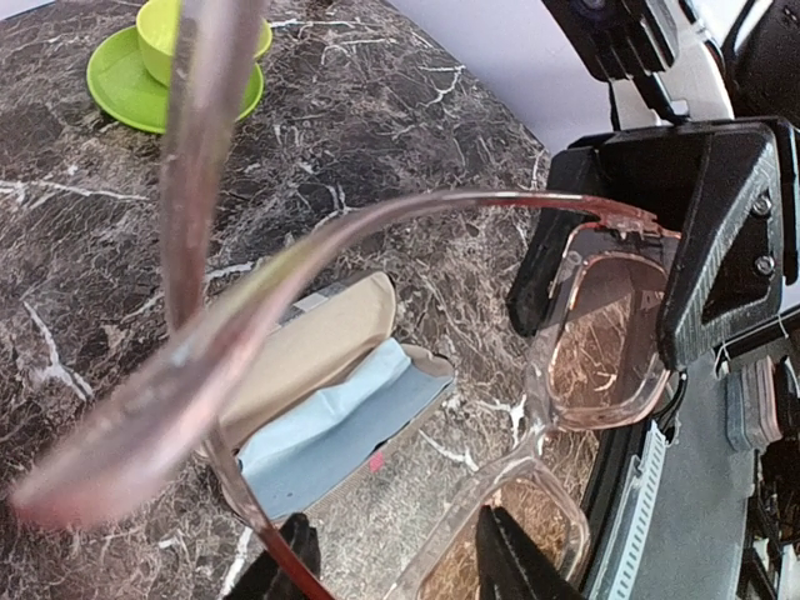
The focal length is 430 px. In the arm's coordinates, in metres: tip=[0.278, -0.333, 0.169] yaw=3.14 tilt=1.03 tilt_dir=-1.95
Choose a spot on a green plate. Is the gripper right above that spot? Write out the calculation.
Green plate: pixel (123, 88)
Going straight down, the gripper lands at: (255, 518)
Error right in the image: about -0.157 m
Error up in the image: about 0.274 m
Image right, in the arm's axes = (cos(yaw), sin(yaw)) = (cos(3.14), sin(3.14)) = (-1.000, 0.002)
Image up, in the arm's axes = (-sin(yaw), cos(yaw)) = (-0.002, -1.000)
Move = error right * image right + error up * image up = -0.157 * (-1.000, 0.002) + 0.274 * (-0.002, -1.000) = (0.156, -0.274) m
Goal = tip + move = (0.278, -0.333) + (0.156, -0.274) = (0.434, -0.607) m
Distance to move = sqrt(0.156^2 + (-0.274)^2) = 0.315 m
Lined up (within 0.02 m)? 0.315 >= 0.02, so no
